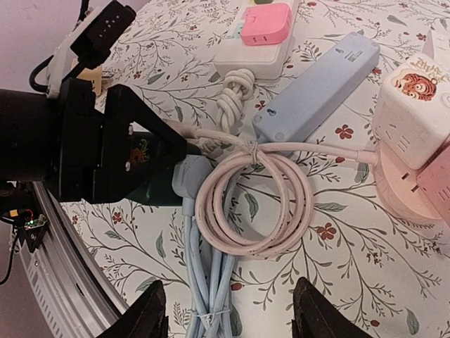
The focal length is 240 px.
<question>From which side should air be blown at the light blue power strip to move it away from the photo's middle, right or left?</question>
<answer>left</answer>
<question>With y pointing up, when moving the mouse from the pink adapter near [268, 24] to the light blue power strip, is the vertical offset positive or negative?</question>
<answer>negative</answer>
